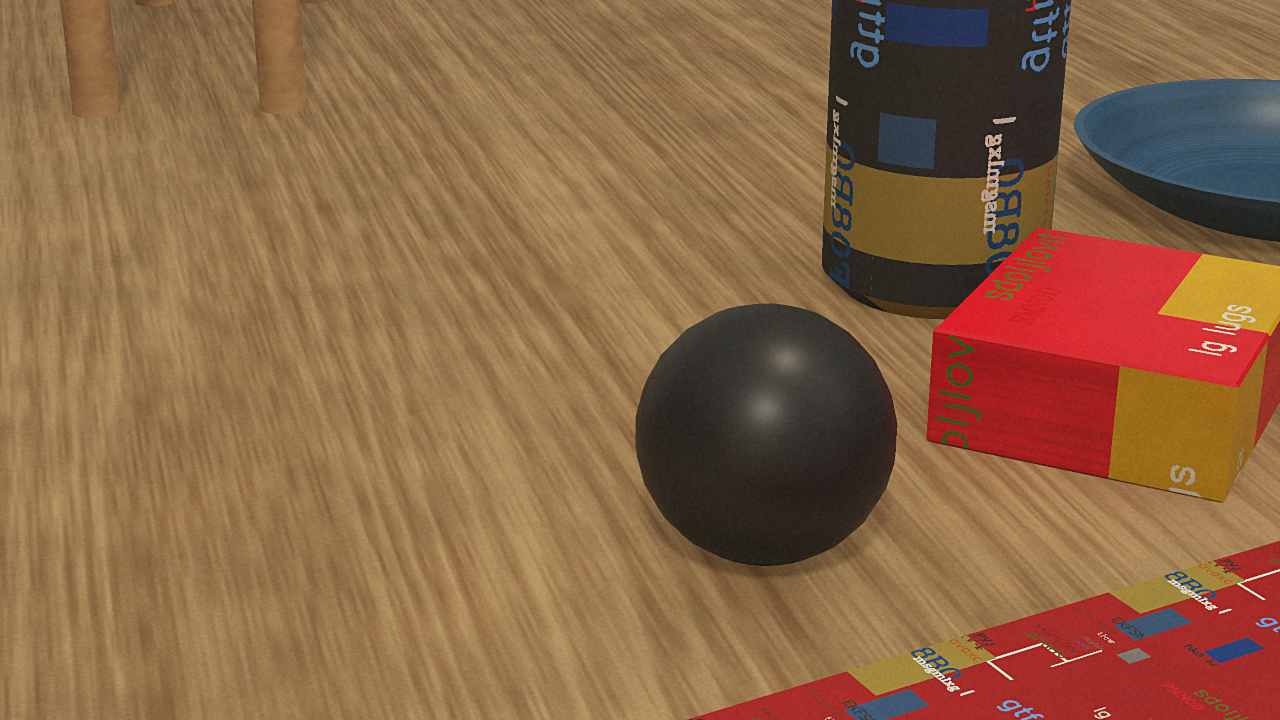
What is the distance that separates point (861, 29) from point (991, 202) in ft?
0.19

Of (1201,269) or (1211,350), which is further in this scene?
(1201,269)

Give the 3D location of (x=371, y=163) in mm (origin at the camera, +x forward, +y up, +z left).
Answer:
(719, 68, 92)

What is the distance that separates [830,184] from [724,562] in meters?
0.17

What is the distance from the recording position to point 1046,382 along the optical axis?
0.49 metres

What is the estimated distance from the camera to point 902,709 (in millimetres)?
389

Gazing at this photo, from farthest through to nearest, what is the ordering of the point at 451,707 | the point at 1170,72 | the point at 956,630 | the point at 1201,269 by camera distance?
the point at 1170,72, the point at 1201,269, the point at 956,630, the point at 451,707

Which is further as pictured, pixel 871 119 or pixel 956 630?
pixel 871 119

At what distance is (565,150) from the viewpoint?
0.73m

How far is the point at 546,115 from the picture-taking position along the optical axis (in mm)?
772

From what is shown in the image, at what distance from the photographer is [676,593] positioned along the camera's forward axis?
44.7 cm

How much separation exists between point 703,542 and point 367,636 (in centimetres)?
7.3

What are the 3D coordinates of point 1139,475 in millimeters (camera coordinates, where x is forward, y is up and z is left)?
(493, -27, -118)

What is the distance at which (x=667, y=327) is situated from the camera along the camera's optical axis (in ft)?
1.92

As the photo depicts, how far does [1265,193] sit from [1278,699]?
32.1cm

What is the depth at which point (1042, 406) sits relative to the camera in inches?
19.60

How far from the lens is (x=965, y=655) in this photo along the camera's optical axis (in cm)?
40.7
